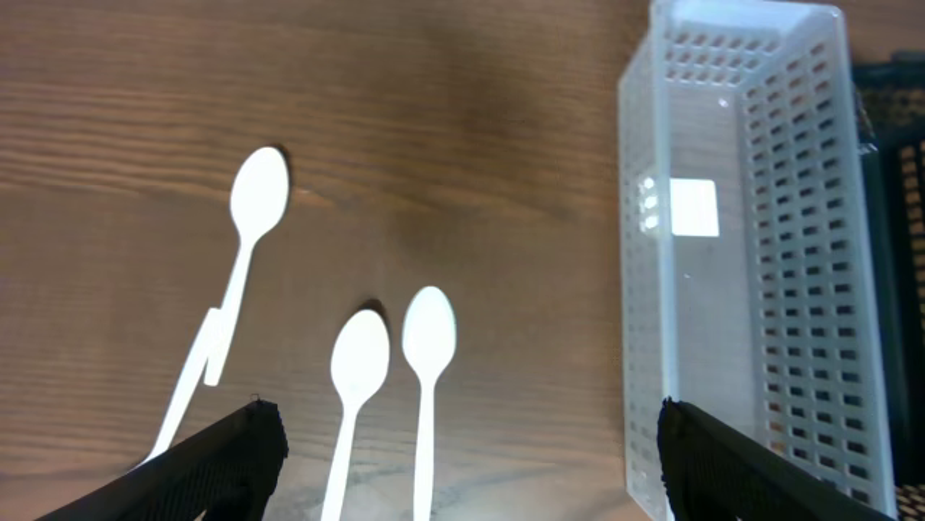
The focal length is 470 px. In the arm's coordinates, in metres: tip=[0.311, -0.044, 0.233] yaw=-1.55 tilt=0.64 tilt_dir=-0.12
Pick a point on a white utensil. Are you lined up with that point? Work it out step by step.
White utensil: at (262, 181)
Going straight down, the gripper lands at: (428, 368)
Error right in the picture ≈ -0.122 m
Error up in the picture ≈ 0.130 m
Picture right, in the arm's axes = (cos(yaw), sin(yaw)) = (cos(-1.55), sin(-1.55)) = (0.021, -1.000)
Picture up, in the arm's axes = (-sin(yaw), cos(yaw)) = (1.000, 0.021)
Move = error right · picture right + error up · picture up = -0.122 · (0.021, -1.000) + 0.130 · (1.000, 0.021) = (0.127, 0.125) m
New position = tip + move = (0.311, -0.044) + (0.127, 0.125) = (0.438, 0.081) m
Distance to move = √(0.127² + 0.125²) = 0.178 m
Lined up (within 0.02 m)? 0.178 ≥ 0.02, so no
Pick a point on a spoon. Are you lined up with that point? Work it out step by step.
Spoon: at (428, 332)
Going straight down, the gripper lands at: (428, 368)
Error right in the picture ≈ 0.000 m
Error up in the picture ≈ 0.025 m
Picture right, in the arm's axes = (cos(yaw), sin(yaw)) = (cos(-1.55), sin(-1.55)) = (0.021, -1.000)
Picture up, in the arm's axes = (-sin(yaw), cos(yaw)) = (1.000, 0.021)
Move = error right · picture right + error up · picture up = 0.000 · (0.021, -1.000) + 0.025 · (1.000, 0.021) = (0.025, 0.001) m
New position = tip + move = (0.311, -0.044) + (0.025, 0.001) = (0.336, -0.043) m
Distance to move = √(0.025² + 0.001²) = 0.025 m
Lined up (within 0.02 m)? 0.025 ≥ 0.02, so no
